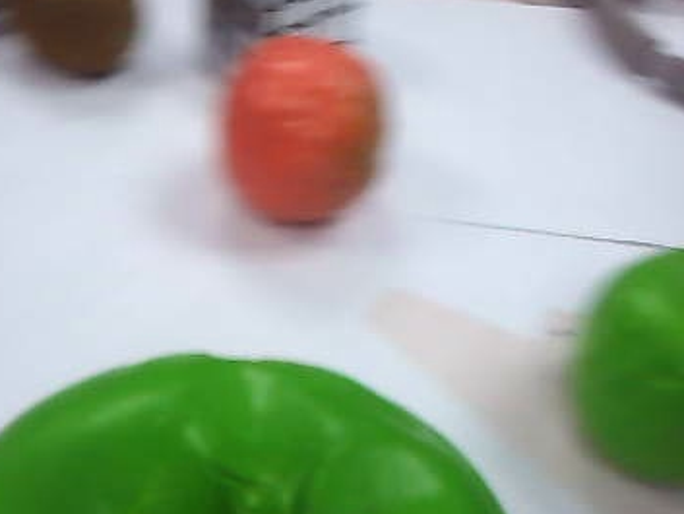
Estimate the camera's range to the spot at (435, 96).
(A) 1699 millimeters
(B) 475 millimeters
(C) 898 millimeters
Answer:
(B) 475 millimeters
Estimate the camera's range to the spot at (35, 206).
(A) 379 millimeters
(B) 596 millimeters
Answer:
(A) 379 millimeters
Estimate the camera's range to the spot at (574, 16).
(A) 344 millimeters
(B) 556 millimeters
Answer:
(B) 556 millimeters
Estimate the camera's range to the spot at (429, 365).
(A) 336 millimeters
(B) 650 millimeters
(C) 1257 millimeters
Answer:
(A) 336 millimeters
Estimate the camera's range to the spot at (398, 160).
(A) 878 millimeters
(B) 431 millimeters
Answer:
(B) 431 millimeters
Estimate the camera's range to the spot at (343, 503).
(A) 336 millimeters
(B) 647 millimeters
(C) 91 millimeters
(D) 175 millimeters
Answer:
(C) 91 millimeters
